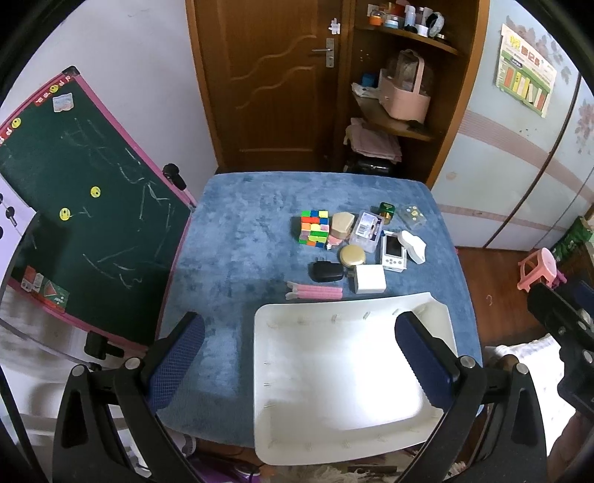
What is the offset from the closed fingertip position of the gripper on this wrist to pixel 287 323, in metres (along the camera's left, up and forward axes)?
(0.018, -0.096, 0.255)

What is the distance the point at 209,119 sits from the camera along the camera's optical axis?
4.108 ft

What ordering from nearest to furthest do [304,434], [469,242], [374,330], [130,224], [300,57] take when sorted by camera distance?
[304,434] < [374,330] < [130,224] < [300,57] < [469,242]

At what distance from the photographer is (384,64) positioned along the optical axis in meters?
0.882

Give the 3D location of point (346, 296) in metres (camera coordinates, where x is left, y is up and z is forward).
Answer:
(-0.092, -0.089, 0.416)

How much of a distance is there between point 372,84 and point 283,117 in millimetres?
592

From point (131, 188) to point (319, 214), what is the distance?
1.637 ft

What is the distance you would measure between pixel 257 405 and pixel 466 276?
1.425 m

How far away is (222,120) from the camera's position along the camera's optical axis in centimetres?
128.1

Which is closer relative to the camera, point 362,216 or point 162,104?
point 362,216

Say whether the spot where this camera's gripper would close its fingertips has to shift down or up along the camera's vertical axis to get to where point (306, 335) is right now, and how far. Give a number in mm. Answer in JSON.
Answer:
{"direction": "down", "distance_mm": 115}

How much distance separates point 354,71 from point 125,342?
151.3 cm

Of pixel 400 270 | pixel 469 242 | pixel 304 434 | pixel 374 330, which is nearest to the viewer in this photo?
pixel 304 434

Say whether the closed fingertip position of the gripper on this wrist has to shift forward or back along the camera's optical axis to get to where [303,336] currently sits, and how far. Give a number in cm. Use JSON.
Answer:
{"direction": "forward", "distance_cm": 24.6}

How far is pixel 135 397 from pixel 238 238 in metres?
0.459

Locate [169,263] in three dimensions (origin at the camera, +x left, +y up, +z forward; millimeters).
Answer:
(378, -45, 598)

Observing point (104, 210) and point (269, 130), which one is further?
point (269, 130)

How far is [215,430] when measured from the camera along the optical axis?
0.900ft

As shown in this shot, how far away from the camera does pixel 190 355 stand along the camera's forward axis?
0.294ft

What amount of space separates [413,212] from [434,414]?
45.0 cm

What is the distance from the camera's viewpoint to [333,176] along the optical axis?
1.997ft

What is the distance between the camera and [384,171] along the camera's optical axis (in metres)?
1.105

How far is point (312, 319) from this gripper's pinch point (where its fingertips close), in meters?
0.264

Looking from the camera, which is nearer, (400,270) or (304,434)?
(304,434)

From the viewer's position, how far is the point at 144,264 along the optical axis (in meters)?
0.507

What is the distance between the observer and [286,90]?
111.3cm

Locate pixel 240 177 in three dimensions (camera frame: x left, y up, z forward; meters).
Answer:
(0.164, 0.204, 0.612)
